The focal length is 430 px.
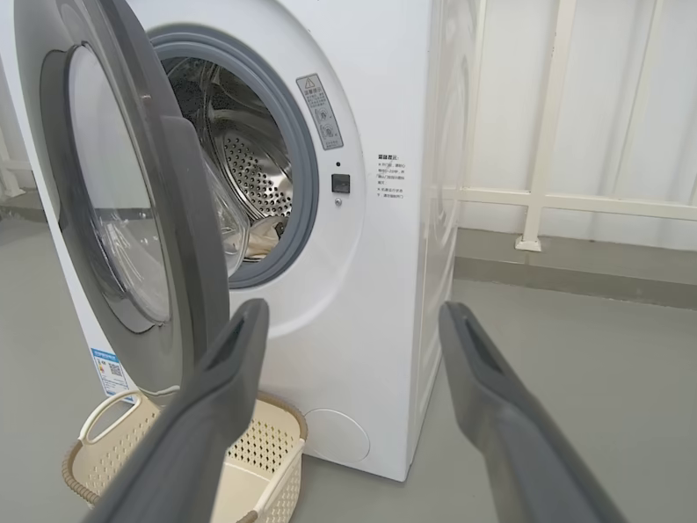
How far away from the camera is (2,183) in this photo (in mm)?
1629

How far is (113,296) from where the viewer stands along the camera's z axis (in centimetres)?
53.6

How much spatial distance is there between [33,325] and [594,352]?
4.264ft

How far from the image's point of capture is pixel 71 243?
572mm

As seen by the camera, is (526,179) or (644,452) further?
(526,179)

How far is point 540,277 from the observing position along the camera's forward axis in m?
1.152

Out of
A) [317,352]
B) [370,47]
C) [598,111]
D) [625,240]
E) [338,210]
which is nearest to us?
[370,47]

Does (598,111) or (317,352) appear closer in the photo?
(317,352)

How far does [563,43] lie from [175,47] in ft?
2.711

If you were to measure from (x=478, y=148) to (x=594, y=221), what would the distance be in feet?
1.329

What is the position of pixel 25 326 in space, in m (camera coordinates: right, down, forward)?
(-0.795, 0.161, 1.037)

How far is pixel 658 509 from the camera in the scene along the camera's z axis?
0.589 meters

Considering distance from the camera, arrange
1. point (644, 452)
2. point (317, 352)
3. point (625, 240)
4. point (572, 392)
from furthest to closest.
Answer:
1. point (625, 240)
2. point (572, 392)
3. point (644, 452)
4. point (317, 352)

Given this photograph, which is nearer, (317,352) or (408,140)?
(408,140)

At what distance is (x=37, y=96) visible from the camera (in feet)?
1.627

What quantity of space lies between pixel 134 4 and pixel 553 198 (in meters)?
1.011

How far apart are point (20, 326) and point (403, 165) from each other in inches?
42.84

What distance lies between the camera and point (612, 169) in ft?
3.650

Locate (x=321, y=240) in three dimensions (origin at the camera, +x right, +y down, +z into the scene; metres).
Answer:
(-0.033, -0.026, 0.515)

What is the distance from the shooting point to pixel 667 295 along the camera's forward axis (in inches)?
43.15

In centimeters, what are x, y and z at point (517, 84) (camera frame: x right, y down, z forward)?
(42.4, -44.5, 106.8)

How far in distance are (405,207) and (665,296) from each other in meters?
0.999

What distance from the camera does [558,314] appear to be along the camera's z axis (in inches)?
41.90
